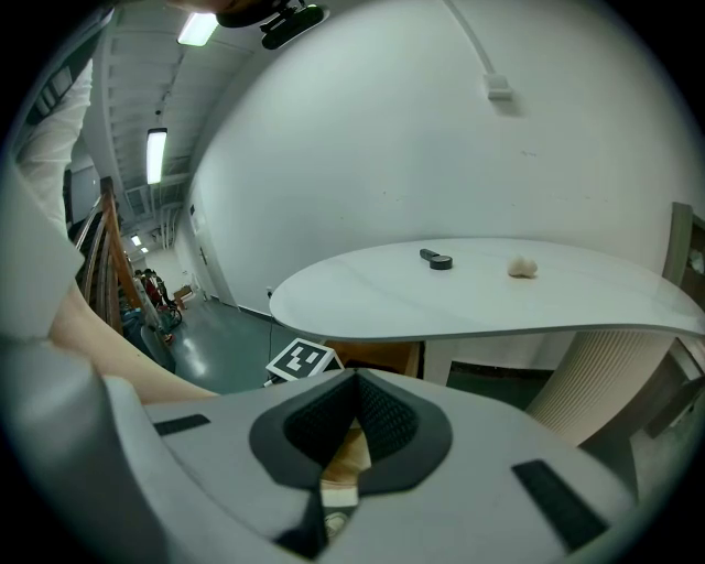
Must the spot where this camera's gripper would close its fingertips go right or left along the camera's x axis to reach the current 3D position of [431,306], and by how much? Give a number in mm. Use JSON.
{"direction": "right", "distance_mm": 114}

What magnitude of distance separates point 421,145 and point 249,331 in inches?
90.55

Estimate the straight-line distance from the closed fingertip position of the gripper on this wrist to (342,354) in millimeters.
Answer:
358

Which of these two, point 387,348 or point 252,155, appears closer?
point 387,348

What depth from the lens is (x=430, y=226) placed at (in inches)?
24.43

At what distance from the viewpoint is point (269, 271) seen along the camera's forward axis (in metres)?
1.35

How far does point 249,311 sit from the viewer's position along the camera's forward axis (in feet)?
6.58

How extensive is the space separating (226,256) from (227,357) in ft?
3.90

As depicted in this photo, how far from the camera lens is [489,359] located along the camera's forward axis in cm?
74.7

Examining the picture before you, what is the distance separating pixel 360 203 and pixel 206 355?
88.80 inches

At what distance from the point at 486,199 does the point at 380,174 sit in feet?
1.41

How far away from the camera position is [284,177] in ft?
2.90

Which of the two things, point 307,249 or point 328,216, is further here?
point 307,249

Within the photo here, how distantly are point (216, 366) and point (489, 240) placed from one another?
7.536ft

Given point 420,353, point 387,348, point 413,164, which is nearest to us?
point 420,353

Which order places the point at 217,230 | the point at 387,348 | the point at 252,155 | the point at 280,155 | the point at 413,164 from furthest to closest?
1. the point at 217,230
2. the point at 252,155
3. the point at 280,155
4. the point at 413,164
5. the point at 387,348

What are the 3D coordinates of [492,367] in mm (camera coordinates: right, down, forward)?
(812, 493, 750)

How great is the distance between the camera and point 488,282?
0.24 meters

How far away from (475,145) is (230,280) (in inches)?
103.86

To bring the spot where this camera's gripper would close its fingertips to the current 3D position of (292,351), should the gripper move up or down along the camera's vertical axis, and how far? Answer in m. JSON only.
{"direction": "down", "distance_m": 0.035}

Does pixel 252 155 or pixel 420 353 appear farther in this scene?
pixel 252 155

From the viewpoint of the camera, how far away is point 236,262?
1652mm

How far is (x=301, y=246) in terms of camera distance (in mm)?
1030

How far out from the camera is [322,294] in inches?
12.88

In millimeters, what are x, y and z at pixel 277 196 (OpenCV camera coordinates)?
(-511, -574, 971)

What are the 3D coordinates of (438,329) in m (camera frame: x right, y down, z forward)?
(0.095, 0.053, 0.173)

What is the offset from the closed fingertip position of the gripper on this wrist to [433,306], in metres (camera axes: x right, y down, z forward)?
(0.116, -0.021, 0.110)
